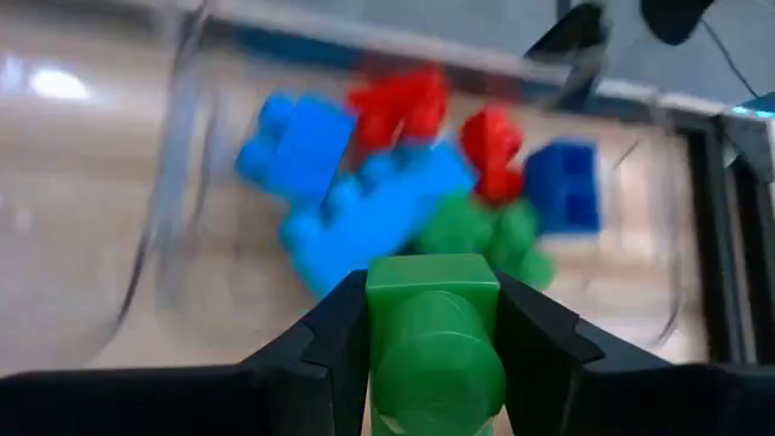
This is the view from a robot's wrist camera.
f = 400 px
approx. length of the blue brick at (561, 173) = 6 centimeters.
